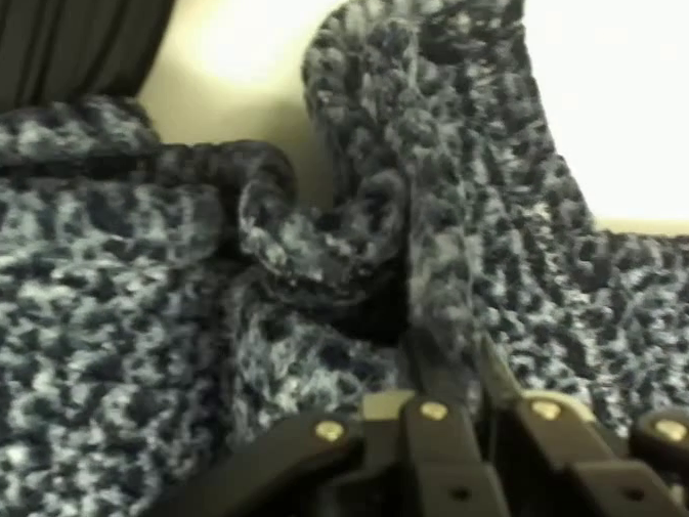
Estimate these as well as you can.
[INFO] the point at 666,0 distance to camera (m): 0.293
[INFO] est. distance the point at 664,435 to the point at 463,428 (m): 0.031
[INFO] 3D dist the point at 645,319 to the point at 173,306 (m): 0.181
[INFO] the point at 382,426 range from camera (m): 0.131
[INFO] point-to-point distance the point at 666,0–the point at 615,349 (m): 0.133
